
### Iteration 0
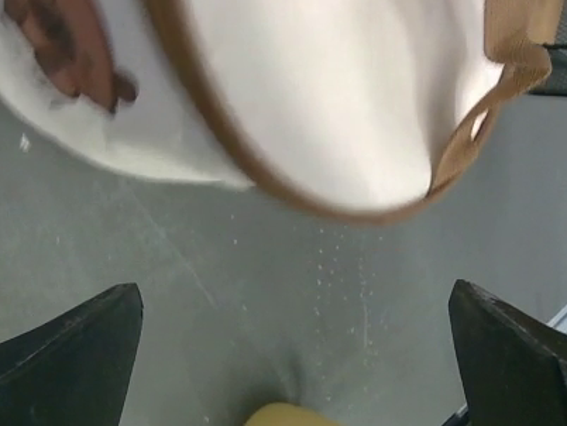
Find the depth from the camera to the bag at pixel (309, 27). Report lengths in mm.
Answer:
Around 143 mm.
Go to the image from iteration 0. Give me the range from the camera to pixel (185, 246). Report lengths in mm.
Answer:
Close to 327 mm.
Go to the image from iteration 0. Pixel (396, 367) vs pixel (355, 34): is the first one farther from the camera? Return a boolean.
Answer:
true

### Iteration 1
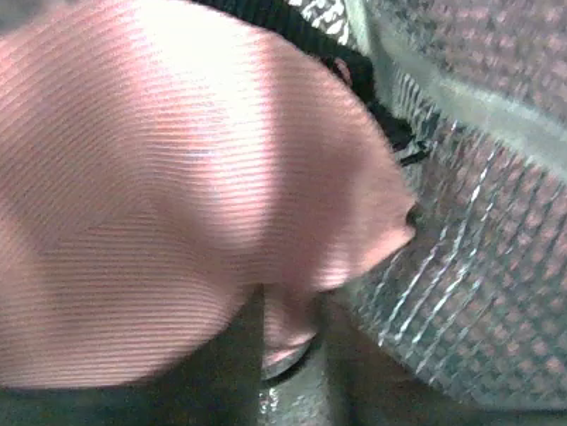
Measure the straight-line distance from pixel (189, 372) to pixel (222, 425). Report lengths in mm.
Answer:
~21 mm
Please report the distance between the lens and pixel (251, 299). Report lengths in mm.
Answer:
I'd estimate 130 mm.
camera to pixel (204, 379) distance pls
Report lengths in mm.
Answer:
Estimated at 83 mm.
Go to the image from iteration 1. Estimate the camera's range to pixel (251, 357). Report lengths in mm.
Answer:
It's 100 mm away.
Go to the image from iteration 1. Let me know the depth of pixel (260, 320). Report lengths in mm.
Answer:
Maybe 120 mm.
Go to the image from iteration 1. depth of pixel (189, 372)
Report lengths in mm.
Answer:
Its depth is about 87 mm.
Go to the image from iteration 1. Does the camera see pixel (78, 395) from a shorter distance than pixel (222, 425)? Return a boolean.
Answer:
true
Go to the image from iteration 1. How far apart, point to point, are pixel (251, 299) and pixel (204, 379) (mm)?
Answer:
47 mm
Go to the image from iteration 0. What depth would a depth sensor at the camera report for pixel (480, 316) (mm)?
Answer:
125 mm or so.
